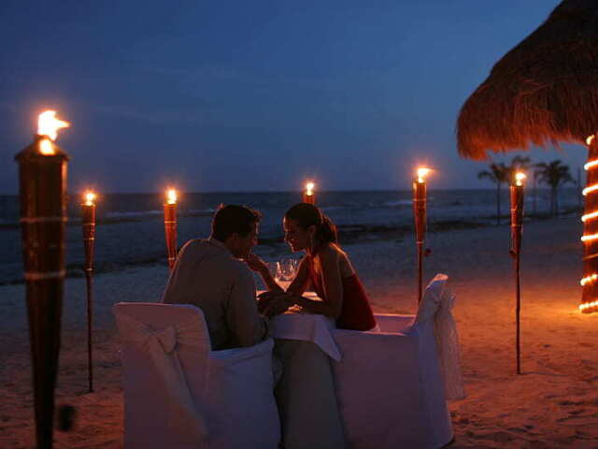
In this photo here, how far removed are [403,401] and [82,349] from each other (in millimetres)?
3788

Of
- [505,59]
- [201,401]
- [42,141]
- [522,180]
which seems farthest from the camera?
[505,59]

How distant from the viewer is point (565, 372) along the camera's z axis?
4371 millimetres

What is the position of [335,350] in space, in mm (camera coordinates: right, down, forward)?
(179, 608, 2967)

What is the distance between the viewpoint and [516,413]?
3.52 meters

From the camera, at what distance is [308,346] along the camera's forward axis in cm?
298

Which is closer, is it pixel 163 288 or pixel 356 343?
pixel 356 343

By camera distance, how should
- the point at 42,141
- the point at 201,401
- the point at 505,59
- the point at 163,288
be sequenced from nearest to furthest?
the point at 42,141 < the point at 201,401 < the point at 505,59 < the point at 163,288

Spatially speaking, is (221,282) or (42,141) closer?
(42,141)

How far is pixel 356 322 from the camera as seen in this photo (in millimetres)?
3250

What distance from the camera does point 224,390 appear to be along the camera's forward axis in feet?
8.80

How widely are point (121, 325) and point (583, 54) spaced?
5.30m

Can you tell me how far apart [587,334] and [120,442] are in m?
4.22

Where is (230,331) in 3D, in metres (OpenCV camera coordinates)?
(-0.33, 0.51, 2.92)

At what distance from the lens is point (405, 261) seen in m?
13.5

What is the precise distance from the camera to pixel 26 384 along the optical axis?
14.8 ft

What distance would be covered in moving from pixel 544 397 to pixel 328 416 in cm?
160

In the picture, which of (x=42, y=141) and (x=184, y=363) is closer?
(x=42, y=141)

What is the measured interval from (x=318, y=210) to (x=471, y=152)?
449 centimetres

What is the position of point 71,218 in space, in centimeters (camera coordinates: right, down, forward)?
(-1355, -36, 3650)

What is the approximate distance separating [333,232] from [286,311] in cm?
50

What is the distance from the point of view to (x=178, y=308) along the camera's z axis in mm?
2627

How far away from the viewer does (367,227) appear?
98.2ft
